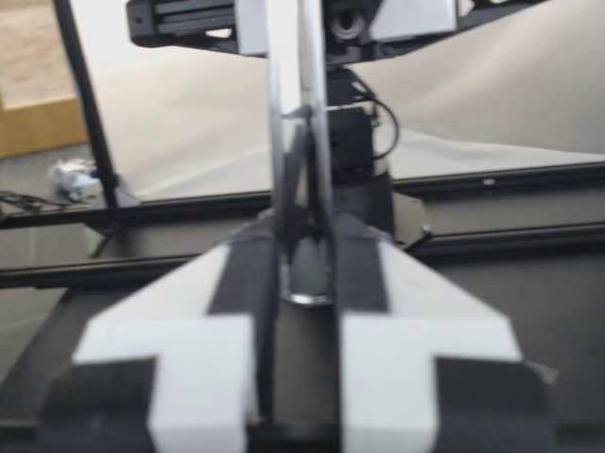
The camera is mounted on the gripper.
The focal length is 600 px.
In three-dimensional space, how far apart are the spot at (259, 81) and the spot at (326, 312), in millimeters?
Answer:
~438mm.
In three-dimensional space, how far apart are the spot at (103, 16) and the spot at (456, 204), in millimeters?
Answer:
~519mm.
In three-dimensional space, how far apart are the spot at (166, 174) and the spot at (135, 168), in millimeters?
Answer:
~48mm.
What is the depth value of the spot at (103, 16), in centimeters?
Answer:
~77.9cm.
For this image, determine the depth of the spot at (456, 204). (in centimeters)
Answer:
~78.9cm.
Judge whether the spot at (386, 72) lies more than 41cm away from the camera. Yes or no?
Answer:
Yes.
